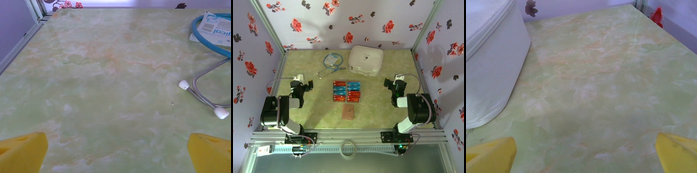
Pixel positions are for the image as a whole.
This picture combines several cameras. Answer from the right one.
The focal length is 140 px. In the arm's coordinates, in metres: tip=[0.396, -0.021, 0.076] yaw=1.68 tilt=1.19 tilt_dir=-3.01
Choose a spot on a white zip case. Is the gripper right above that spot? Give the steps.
White zip case: at (487, 61)
Spot straight below the gripper: (589, 166)
Offset right in the picture ≈ -0.110 m
Offset up in the picture ≈ 0.097 m
Picture right, in the arm's axes = (cos(yaw), sin(yaw)) = (cos(1.68), sin(1.68)) = (-0.109, 0.994)
Picture up, in the arm's axes = (-sin(yaw), cos(yaw)) = (-0.994, -0.109)
Move = offset right × picture right + offset up × picture up = -0.110 × (-0.109, 0.994) + 0.097 × (-0.994, -0.109) = (-0.084, -0.120) m
New position = tip + move = (0.396, -0.021) + (-0.084, -0.120) = (0.312, -0.141) m
Length of the move = √((-0.084)² + (-0.120)²) = 0.146 m
Lined up (within 0.02 m)? 0.146 ≥ 0.02, so no
